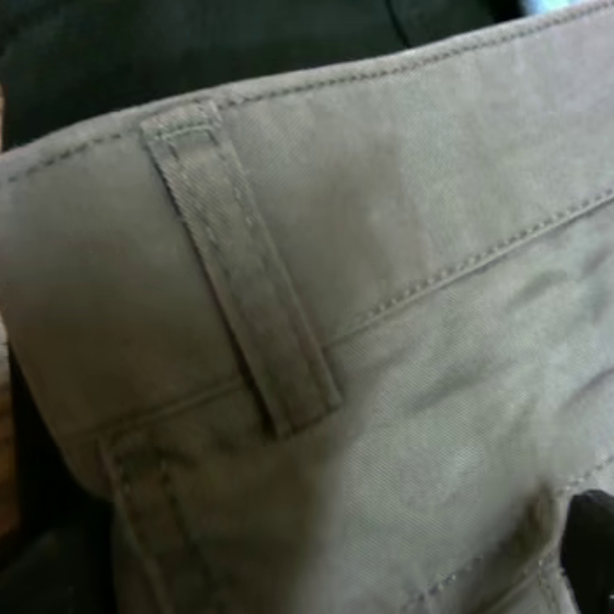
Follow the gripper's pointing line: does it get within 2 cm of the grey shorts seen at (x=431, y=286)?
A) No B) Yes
A) No
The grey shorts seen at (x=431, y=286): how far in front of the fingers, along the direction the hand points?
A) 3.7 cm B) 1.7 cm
B) 1.7 cm
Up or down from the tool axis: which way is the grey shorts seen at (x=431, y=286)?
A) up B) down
A) up
